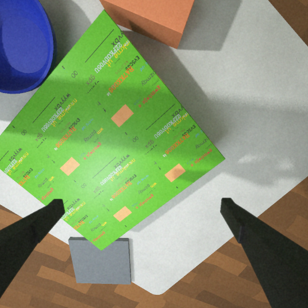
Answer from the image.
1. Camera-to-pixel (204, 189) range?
Seen from the camera, pixel (204, 189) lies at a depth of 0.25 m.
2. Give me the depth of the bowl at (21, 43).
The bowl at (21, 43) sits 0.19 m from the camera.
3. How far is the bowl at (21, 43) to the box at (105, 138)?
Measured in 3D, the distance from the bowl at (21, 43) to the box at (105, 138) is 0.15 m.
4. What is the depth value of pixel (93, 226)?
Pixel (93, 226) is at a depth of 0.22 m.
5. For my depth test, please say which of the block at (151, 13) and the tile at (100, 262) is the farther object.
For the block at (151, 13) versus the tile at (100, 262), the deeper object is the tile.
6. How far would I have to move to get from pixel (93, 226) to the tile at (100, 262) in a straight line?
A string stretched from pixel (93, 226) to the tile at (100, 262) would measure 0.12 m.
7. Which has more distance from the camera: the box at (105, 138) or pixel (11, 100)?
Between pixel (11, 100) and the box at (105, 138), the more distant from the lens is pixel (11, 100).
